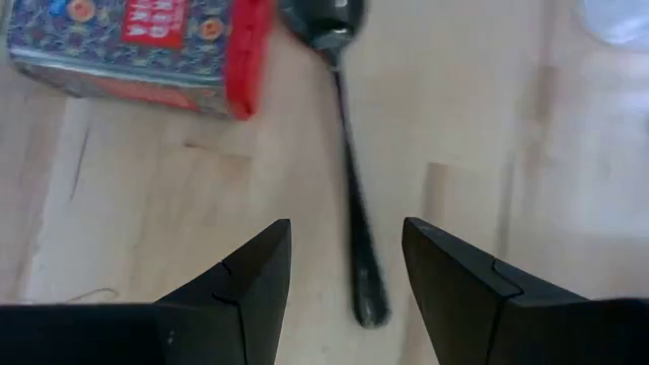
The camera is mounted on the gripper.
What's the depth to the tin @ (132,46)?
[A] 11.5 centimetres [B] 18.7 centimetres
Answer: [A] 11.5 centimetres
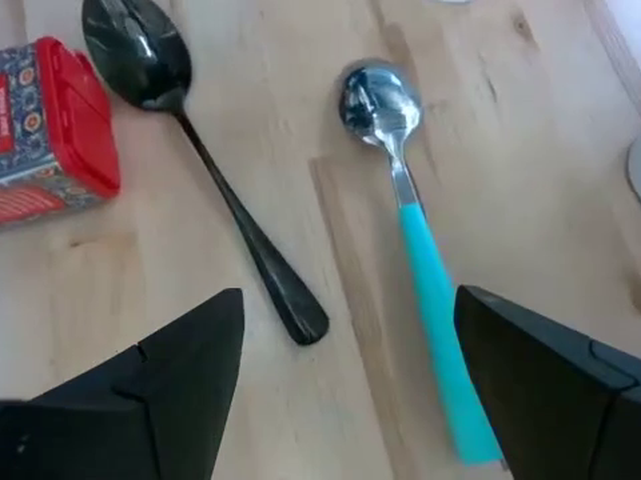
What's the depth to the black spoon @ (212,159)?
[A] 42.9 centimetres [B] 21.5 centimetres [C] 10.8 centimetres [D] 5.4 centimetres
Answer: [B] 21.5 centimetres
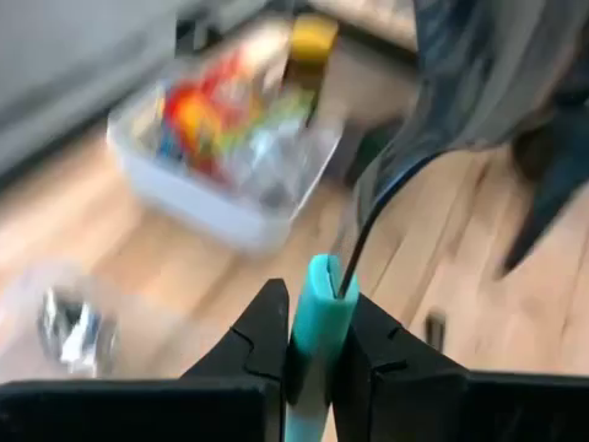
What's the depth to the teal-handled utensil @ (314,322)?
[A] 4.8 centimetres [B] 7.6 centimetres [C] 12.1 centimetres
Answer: [B] 7.6 centimetres
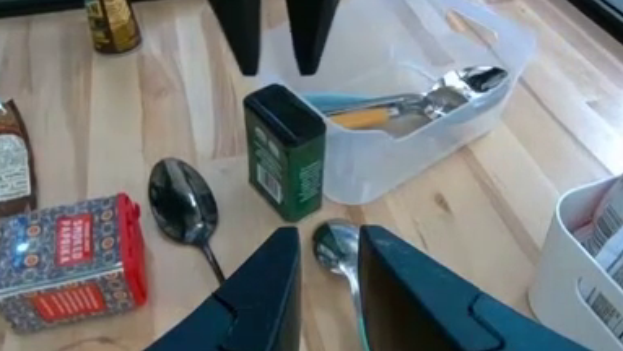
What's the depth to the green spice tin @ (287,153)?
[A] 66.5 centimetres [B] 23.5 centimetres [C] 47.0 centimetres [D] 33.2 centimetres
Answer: [D] 33.2 centimetres
